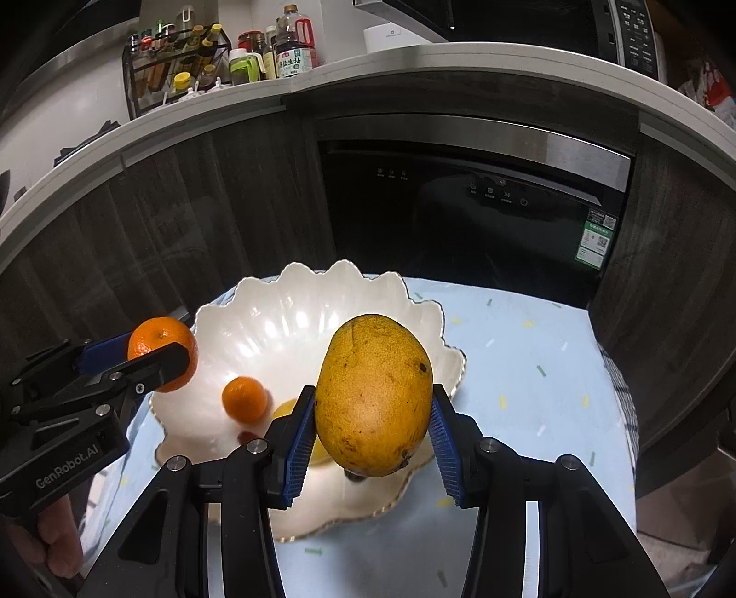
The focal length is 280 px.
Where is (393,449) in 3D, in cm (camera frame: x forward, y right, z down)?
(8.8, 0.7, 4.5)

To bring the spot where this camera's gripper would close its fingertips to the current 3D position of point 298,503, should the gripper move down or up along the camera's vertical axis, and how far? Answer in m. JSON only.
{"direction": "down", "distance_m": 0.111}

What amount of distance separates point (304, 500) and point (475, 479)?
0.18 metres

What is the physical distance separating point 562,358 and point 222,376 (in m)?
0.38

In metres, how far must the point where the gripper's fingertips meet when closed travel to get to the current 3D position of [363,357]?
0.03

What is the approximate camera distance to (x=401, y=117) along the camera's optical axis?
379mm

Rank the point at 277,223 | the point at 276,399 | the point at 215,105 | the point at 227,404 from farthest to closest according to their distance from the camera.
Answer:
the point at 277,223, the point at 215,105, the point at 276,399, the point at 227,404

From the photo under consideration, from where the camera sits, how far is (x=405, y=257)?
582 millimetres

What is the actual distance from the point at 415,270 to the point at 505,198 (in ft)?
0.86

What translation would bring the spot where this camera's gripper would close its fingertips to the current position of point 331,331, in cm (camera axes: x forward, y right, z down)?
(18.7, -4.7, -2.0)

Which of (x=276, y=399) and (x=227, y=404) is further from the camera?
(x=276, y=399)

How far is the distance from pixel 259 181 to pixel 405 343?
0.56 metres

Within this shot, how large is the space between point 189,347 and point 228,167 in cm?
47.4

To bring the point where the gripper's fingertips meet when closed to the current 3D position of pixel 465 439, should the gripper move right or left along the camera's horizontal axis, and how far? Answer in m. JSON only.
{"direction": "right", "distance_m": 0.028}

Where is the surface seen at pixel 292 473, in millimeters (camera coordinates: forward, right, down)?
(73, -24, 47)

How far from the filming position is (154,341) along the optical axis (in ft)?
0.41

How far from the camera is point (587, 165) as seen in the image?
242 mm

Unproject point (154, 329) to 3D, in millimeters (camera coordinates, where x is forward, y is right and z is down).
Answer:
(128, -125, 7)

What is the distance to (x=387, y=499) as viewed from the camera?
142 mm

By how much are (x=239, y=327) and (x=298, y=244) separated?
426 mm

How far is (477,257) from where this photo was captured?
46.1 cm

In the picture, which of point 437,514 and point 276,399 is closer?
point 437,514

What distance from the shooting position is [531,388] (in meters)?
0.25

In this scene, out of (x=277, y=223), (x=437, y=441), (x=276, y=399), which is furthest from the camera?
(x=277, y=223)

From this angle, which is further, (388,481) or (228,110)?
(228,110)

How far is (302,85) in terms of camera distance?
41.3cm

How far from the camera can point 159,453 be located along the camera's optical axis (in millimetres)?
158
